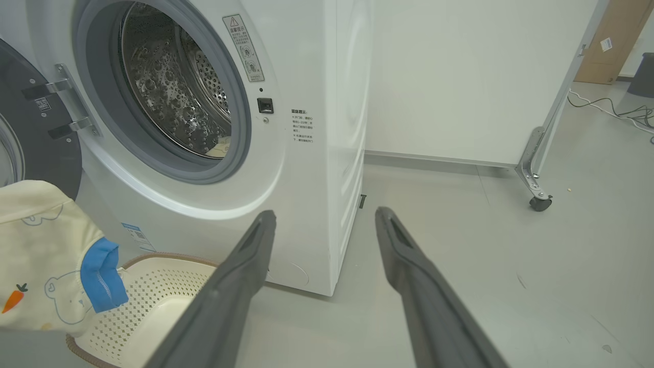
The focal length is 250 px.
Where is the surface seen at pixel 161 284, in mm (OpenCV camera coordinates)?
(-389, 238, 594)

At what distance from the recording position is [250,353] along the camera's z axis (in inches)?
20.21

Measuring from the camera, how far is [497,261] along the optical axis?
67.1cm

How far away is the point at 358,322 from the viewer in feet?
1.829

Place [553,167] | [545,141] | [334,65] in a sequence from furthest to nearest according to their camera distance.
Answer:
[553,167] → [545,141] → [334,65]

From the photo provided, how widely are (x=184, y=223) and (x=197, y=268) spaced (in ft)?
0.345

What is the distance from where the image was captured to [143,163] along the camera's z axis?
1.684 feet

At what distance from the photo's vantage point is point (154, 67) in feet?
1.917

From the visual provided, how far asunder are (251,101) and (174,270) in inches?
17.89

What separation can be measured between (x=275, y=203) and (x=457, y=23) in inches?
29.52

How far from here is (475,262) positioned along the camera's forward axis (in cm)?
67.4

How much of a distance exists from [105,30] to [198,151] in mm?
260

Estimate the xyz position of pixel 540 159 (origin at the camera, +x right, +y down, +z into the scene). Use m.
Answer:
(0.799, -0.094, 0.919)

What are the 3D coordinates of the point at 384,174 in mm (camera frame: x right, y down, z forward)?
(241, -39, 1023)

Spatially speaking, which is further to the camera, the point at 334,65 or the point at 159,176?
the point at 159,176

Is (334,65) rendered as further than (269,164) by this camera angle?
No

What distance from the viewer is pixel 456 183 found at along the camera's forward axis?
3.157ft

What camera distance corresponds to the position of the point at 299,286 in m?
0.585

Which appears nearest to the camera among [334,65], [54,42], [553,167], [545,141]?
[334,65]

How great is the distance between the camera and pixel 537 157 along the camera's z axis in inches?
36.00

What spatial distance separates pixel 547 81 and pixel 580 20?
0.172 meters

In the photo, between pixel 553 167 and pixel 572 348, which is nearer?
pixel 572 348

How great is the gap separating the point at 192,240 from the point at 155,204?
4.64 inches
